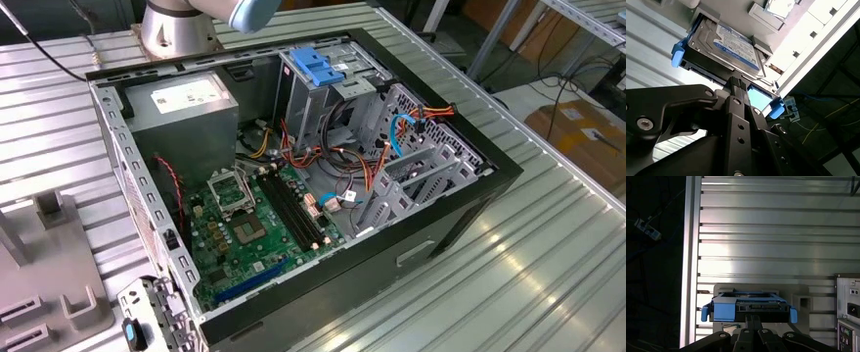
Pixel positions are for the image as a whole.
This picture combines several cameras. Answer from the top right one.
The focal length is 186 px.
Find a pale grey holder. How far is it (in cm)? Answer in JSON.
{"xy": [762, 15], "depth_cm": 27.0}
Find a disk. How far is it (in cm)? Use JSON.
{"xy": [732, 44], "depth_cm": 22.2}
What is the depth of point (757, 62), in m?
0.222
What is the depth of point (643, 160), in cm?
7.0
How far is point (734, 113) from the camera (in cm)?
10.8
